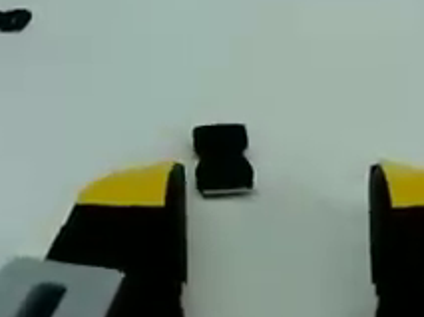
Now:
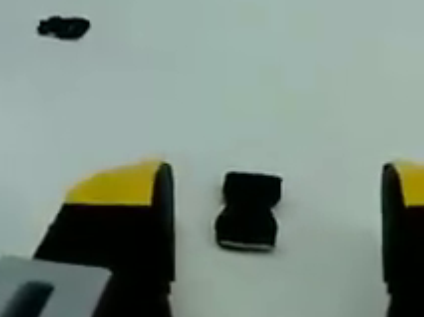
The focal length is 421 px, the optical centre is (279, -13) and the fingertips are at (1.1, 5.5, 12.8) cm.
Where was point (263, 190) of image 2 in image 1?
[230, 139]
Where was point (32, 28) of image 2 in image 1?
out of view
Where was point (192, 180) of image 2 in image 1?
[161, 143]
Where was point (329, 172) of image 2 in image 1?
[293, 129]
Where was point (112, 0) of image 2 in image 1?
out of view
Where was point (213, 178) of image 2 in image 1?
[184, 137]
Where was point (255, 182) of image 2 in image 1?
[221, 132]
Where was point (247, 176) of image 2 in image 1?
[212, 128]
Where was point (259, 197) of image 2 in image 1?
[227, 148]
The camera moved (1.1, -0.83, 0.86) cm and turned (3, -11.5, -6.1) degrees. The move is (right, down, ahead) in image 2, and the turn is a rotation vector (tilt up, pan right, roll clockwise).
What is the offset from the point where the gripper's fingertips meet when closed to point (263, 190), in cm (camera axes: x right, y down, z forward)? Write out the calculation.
In image 1: (230, 139)
Lens distortion: large, but it has little effect on this depth
With the camera's turn undone = (230, 139) rotated by (-3, 11.5, 6.1) degrees = (297, 162)
Disparity in x = 297 − 263 = 34 px
Pixels from centre = 297 − 279 = 18 px
Depth = (focal length × move right − pixels from centre × move ahead) ÷ disparity = (421 × 1.1 − 18 × 0.86) ÷ 34 = (463.1 − 15.48) ÷ 34 = 447.62 ÷ 34 = 13.2 cm
Right of the camera ≈ -0.5 cm
Down from the camera ≈ 6.9 cm
From the fingertips = (right, down, depth) − fingertips = (-0.5, 6.9, 13.2) − (1.1, 5.5, 12.8) = (-1.6, 1.4, 0.4) cm
Between the fingers? maybe
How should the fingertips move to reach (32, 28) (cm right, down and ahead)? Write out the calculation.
In image 1: out of view, so can't triangulate
Depth ≈ 23.5 cm
Right of the camera ≈ -15.8 cm
Down from the camera ≈ 2.6 cm
From the fingertips = (right, down, depth) − fingertips = (-15.8, 2.6, 23.5) − (1.1, 5.5, 12.8) = (-16.9, -2.9, 10.7) cm
Between the fingers? no
